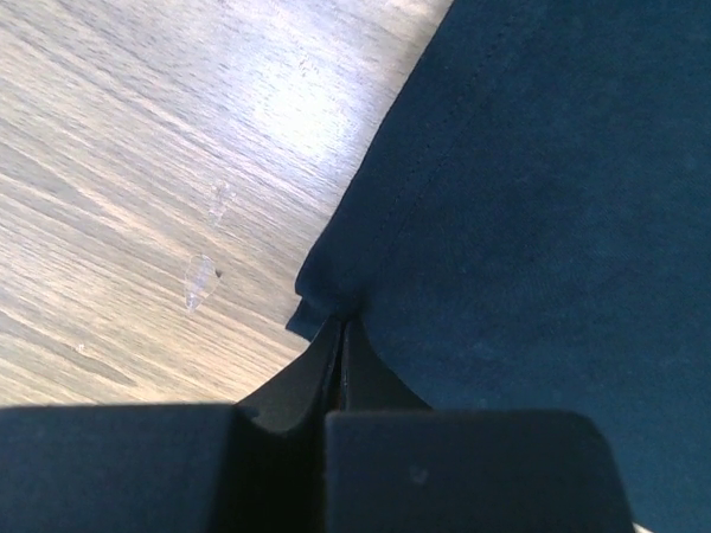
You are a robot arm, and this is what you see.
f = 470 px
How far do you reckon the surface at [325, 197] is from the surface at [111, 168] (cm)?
6.8cm
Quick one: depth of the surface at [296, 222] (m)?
0.142m
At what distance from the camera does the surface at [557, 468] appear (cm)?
3.1cm
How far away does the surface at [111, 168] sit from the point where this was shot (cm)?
14.5cm
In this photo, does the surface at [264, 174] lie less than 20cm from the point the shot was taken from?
yes
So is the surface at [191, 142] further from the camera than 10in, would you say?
no
